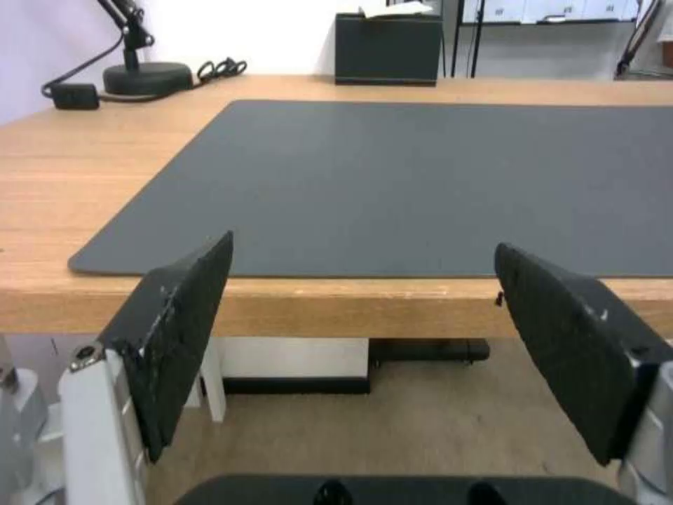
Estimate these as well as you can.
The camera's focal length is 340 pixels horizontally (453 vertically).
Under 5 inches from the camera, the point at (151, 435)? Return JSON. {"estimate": true}
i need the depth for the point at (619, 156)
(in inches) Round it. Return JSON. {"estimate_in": 15}
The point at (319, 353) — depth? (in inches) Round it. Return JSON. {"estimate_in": 44}
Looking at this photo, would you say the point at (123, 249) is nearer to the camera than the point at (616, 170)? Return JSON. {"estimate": true}
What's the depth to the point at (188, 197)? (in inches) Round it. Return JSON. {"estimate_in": 11}
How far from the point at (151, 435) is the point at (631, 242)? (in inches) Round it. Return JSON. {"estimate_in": 12}
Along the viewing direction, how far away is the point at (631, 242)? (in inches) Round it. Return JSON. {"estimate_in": 9}
